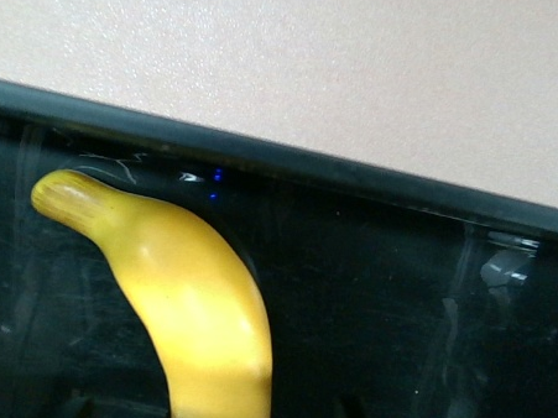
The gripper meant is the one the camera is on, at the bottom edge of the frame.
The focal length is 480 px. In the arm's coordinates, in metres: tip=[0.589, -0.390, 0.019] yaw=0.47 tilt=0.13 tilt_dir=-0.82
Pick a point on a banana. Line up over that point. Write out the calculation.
Banana: pixel (194, 294)
Where the gripper would land: (216, 412)
Offset right in the picture ≈ -0.004 m
Offset up in the picture ≈ 0.045 m
Picture right, in the arm's axes = (cos(yaw), sin(yaw)) = (cos(0.47), sin(0.47)) = (0.892, 0.453)
Picture up, in the arm's axes = (-sin(yaw), cos(yaw)) = (-0.453, 0.892)
Move = offset right * picture right + offset up * picture up = -0.004 * (0.892, 0.453) + 0.045 * (-0.453, 0.892) = (-0.024, 0.038) m
Goal = tip + move = (0.589, -0.390) + (-0.024, 0.038) = (0.565, -0.352) m
Distance to move = sqrt((-0.024)^2 + 0.038^2) = 0.045 m
Lined up to begin with (within 0.02 m)? 0.045 >= 0.02, so no
